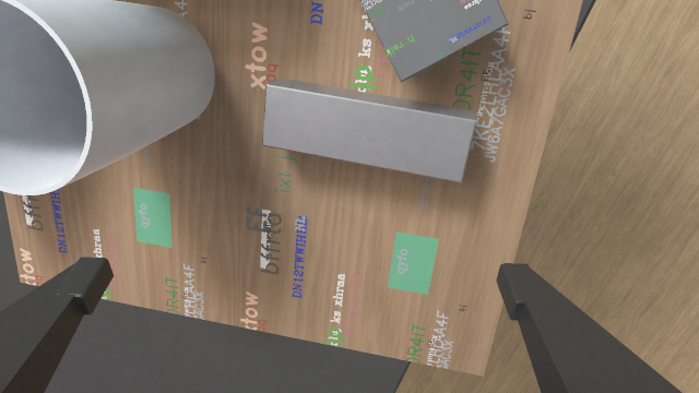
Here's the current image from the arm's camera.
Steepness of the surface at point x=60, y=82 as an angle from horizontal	87 deg
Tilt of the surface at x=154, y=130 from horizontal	88 deg
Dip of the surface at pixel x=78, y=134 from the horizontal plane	88 deg
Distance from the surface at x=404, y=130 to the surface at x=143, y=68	12.3 centimeters
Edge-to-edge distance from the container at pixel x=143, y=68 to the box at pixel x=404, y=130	3.8 centimeters
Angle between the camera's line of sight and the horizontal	67 deg
